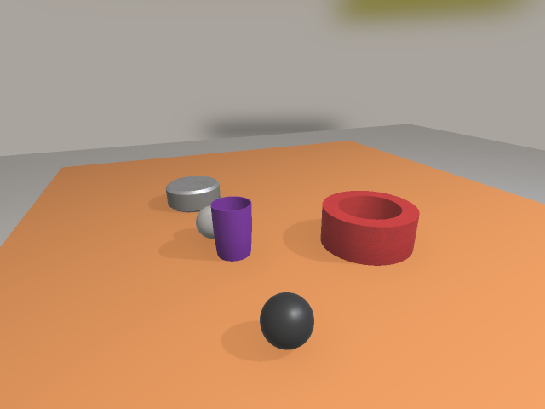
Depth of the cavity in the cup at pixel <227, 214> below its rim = 2.3 in
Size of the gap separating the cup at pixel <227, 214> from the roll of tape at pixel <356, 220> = 3.4 in
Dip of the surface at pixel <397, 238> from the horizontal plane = 90 deg
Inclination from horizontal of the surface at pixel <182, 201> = 90 deg
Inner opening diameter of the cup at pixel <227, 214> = 1.7 in
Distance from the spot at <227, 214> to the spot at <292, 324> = 6.0 in
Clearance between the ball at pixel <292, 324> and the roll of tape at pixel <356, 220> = 4.7 in
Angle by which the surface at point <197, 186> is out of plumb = 89 deg
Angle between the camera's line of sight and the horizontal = 22 deg
